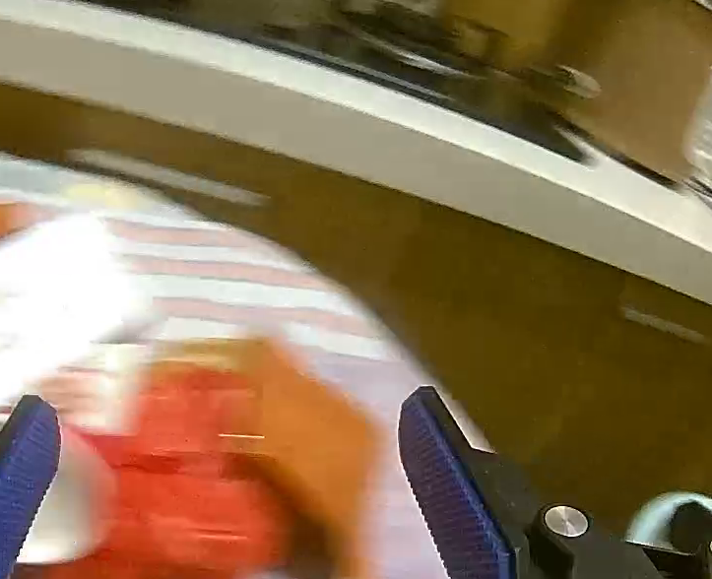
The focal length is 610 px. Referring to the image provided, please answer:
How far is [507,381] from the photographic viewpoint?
60.0 centimetres

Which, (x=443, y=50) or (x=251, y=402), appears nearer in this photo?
(x=251, y=402)

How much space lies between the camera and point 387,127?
42.4cm

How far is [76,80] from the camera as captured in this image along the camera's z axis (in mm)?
377

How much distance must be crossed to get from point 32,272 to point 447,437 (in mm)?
180

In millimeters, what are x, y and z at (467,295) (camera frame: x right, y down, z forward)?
(99, 6, 533)

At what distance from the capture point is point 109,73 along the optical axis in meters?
0.379

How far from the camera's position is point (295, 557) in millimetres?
246

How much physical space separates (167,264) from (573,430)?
0.507 metres

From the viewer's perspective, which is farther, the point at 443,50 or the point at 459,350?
the point at 443,50

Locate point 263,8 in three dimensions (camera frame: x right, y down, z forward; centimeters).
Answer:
(-9.0, -29.8, 58.9)

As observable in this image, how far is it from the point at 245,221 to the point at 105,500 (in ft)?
1.055

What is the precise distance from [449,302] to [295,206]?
166mm

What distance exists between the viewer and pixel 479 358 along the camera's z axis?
579 mm

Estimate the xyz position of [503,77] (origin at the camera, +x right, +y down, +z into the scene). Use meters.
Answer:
(0.201, -0.269, 0.740)

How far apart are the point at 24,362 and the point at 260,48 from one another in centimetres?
35.2

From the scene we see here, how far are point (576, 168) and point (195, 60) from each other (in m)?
0.345

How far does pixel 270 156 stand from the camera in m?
0.439

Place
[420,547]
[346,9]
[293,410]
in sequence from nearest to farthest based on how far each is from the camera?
[293,410] < [420,547] < [346,9]

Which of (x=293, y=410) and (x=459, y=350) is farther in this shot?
(x=459, y=350)

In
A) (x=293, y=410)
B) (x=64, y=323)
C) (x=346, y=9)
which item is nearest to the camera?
(x=64, y=323)

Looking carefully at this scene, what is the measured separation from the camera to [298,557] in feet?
0.811

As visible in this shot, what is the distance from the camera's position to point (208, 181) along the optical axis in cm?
44.2
